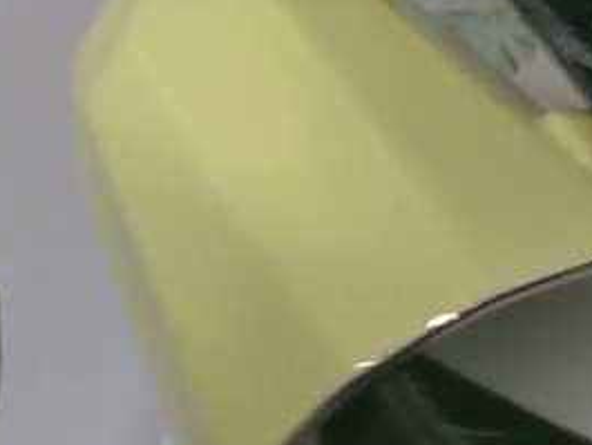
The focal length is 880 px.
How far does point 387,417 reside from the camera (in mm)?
101

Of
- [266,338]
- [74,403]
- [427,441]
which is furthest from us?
[74,403]

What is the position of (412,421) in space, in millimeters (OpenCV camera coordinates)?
(11, 20, 92)

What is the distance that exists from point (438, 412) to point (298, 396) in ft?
0.080

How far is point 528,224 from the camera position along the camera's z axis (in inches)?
4.58

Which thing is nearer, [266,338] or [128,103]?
[266,338]

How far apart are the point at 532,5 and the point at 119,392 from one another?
53.3 cm

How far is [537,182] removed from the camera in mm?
122

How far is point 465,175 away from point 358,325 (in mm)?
26

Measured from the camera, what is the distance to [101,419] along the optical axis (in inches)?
24.07

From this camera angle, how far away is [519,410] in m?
0.096

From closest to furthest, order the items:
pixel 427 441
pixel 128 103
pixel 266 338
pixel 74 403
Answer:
pixel 427 441, pixel 266 338, pixel 128 103, pixel 74 403

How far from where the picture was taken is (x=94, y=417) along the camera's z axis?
0.608 meters

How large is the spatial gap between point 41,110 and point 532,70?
27.8 centimetres

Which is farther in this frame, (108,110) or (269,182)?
(108,110)

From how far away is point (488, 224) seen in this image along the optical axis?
0.116 metres

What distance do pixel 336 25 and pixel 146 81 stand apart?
0.033m

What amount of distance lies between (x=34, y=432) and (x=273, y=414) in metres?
0.522

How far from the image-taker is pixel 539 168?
4.89 inches

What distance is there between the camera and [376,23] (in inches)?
5.72

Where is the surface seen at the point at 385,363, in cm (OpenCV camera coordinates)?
(1.0, 1.7, 10.8)

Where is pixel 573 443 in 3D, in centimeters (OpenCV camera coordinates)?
(2.5, 2.1, 8.6)
